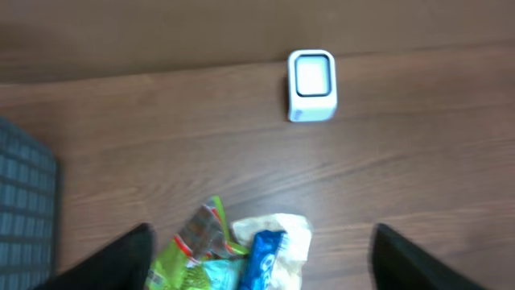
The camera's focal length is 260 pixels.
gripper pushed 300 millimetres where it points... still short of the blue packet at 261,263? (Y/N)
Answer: N
